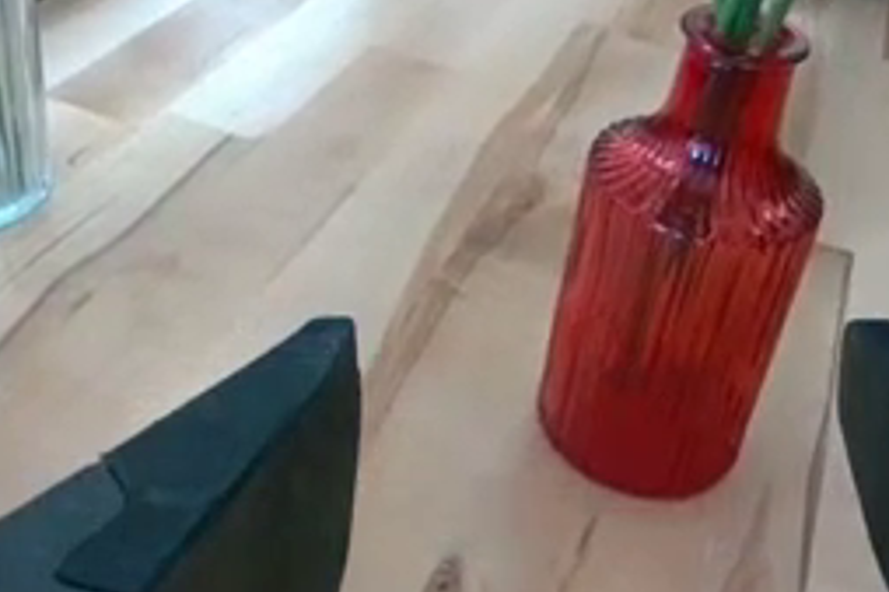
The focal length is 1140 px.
To grasp the red vase @ x=698, y=204, the gripper must open about 5.6 centimeters.
Seen from the camera, the red vase @ x=698, y=204 lies at a depth of 26.3 centimeters.
